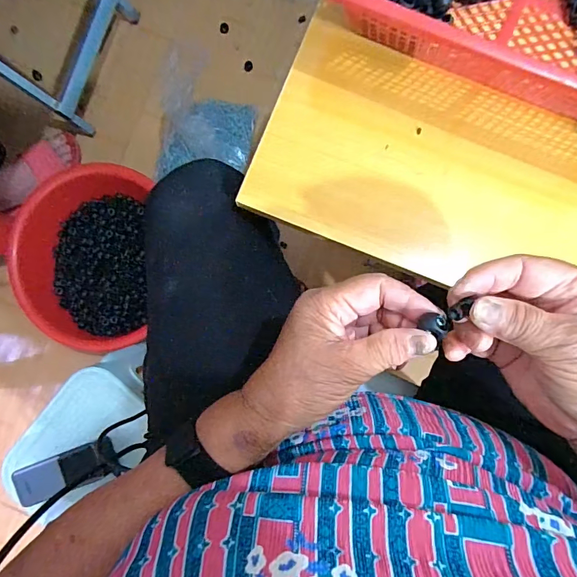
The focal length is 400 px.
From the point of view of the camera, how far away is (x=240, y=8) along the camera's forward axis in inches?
37.50

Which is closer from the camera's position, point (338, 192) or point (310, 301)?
point (310, 301)

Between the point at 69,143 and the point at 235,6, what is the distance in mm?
464

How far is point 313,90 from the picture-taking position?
1.225ft

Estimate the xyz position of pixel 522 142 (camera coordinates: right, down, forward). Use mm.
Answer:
(192, -115, 360)

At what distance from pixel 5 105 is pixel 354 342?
973mm

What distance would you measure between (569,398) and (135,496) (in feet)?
0.83

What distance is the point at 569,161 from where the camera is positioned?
0.35m

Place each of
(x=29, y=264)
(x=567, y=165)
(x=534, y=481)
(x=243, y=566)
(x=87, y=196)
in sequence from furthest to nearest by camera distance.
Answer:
(x=87, y=196) → (x=29, y=264) → (x=567, y=165) → (x=534, y=481) → (x=243, y=566)

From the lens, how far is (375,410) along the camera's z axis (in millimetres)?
299

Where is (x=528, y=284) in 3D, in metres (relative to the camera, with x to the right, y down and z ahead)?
(0.139, 0.000, 0.241)

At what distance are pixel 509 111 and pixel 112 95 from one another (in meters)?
0.86

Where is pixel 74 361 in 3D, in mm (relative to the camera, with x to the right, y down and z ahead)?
(-465, 165, 843)

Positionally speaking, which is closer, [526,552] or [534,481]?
[526,552]

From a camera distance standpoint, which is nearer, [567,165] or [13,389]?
[567,165]

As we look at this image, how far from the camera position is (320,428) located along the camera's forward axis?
29.1cm

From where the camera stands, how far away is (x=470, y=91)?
0.37 meters

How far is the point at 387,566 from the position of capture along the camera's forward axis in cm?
16.2

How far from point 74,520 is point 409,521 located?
0.20m

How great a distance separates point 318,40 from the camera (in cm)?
38.2

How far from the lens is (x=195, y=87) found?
0.93 m

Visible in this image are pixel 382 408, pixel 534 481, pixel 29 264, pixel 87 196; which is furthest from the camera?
pixel 87 196

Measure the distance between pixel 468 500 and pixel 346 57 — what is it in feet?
1.17
